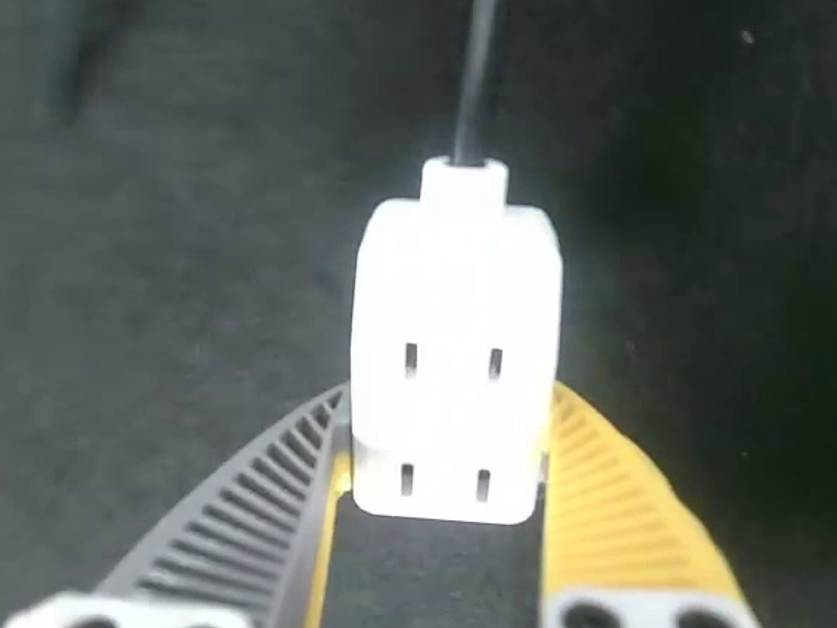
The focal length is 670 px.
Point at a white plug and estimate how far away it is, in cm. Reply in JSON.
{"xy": [459, 267], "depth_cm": 10.8}
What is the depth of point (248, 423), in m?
0.171
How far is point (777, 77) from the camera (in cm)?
13.8
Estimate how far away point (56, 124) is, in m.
0.151
